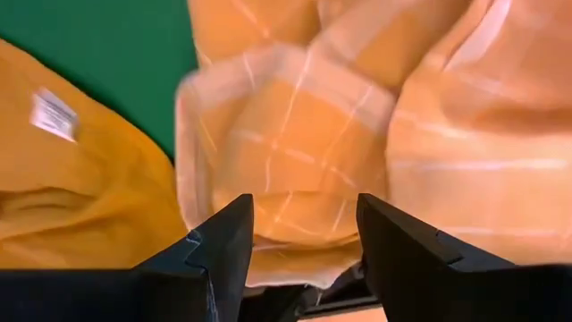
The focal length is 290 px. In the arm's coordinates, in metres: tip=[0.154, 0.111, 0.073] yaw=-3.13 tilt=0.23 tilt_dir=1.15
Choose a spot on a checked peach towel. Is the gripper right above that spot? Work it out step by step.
Checked peach towel: pixel (358, 134)
Where the gripper would land: (315, 143)
Error right in the picture ≈ 0.023 m
Error up in the picture ≈ 0.002 m
Picture right, in the arm's axes = (cos(yaw), sin(yaw)) = (cos(-3.13), sin(-3.13)) = (-1.000, -0.012)
Picture up, in the arm's axes = (-sin(yaw), cos(yaw)) = (0.012, -1.000)
Move = error right × picture right + error up × picture up = 0.023 × (-1.000, -0.012) + 0.002 × (0.012, -1.000) = (-0.023, -0.002) m
Target = tip + move = (0.154, 0.111) + (-0.023, -0.002) = (0.131, 0.109) m
Length of the move = √((-0.023)² + (-0.002)²) = 0.023 m
Lined up (within 0.02 m)? 0.023 ≥ 0.02, so no
